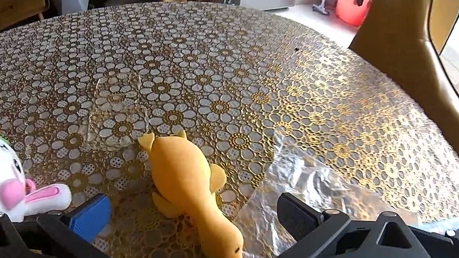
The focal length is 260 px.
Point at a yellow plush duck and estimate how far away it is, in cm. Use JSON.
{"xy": [190, 183], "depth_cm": 17.2}
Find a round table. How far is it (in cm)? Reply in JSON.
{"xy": [231, 67], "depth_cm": 31.1}
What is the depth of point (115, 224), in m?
0.18
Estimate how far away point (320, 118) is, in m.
0.26
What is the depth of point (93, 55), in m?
0.32
